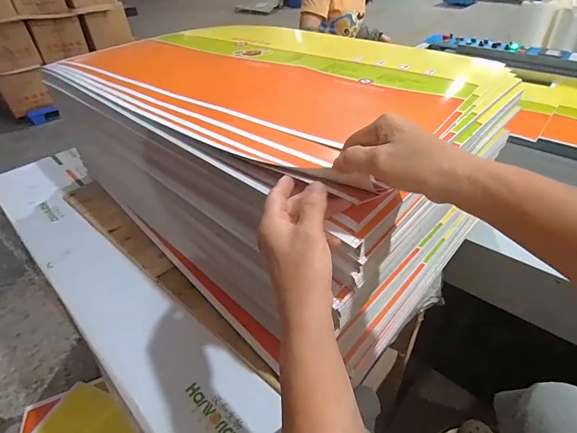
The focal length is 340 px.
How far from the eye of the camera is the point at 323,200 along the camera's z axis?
0.306m

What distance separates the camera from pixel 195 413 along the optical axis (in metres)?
0.484

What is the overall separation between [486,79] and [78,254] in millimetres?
871

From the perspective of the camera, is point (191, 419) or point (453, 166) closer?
point (453, 166)

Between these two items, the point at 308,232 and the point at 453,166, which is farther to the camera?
the point at 308,232

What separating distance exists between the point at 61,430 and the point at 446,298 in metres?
1.357

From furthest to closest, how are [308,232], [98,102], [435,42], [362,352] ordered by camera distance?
1. [435,42]
2. [98,102]
3. [362,352]
4. [308,232]

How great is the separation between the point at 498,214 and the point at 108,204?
2.675ft

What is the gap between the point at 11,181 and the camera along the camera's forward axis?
3.048ft

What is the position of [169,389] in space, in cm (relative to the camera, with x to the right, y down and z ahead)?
(-16.4, 24.2, 50.8)

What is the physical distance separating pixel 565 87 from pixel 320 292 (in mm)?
1537

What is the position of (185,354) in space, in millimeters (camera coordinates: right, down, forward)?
(-152, 206, 541)

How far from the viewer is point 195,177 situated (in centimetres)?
48.8

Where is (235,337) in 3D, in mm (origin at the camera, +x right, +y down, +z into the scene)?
(-81, 188, 556)

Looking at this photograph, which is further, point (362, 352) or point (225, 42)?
point (225, 42)

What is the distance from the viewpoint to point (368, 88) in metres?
0.553

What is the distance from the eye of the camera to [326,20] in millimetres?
1347

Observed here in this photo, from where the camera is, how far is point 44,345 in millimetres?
1492

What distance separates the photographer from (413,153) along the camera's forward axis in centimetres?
25.8

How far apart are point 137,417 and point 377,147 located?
1.554ft

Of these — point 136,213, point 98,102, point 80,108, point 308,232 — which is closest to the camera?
point 308,232

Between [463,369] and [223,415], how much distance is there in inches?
37.42

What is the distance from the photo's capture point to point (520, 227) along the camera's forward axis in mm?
248
